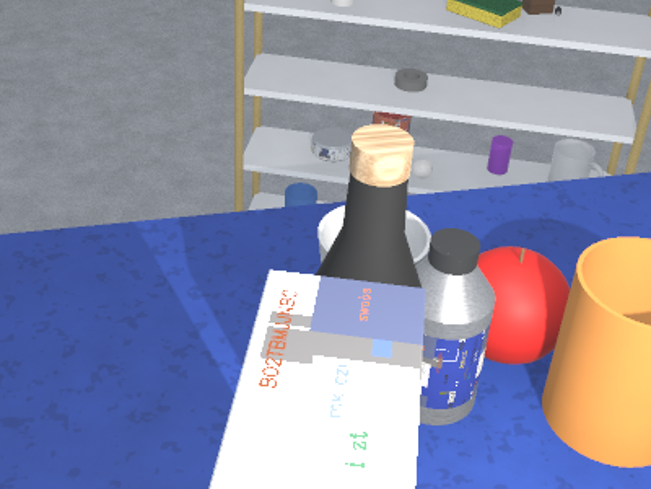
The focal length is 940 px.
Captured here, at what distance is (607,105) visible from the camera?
178.3 cm

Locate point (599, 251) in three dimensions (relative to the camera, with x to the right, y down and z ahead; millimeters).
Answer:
(173, 5, 597)

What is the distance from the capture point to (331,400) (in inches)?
12.15

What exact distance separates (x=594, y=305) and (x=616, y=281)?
0.08 meters

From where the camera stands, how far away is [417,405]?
0.31m

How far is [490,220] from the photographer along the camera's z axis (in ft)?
2.64

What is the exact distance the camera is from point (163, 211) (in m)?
2.03

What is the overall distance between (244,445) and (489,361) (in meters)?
0.40

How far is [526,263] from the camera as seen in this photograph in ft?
2.08

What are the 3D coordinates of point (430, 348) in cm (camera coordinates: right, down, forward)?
(6.4, 6.3, 57.8)

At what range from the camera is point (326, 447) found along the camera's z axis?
293mm

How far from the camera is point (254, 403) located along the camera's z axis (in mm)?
306

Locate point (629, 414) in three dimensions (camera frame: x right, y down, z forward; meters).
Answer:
(0.182, 0.102, 0.571)

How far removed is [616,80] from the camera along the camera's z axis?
8.727ft

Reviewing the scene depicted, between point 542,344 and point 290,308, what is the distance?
0.33 meters
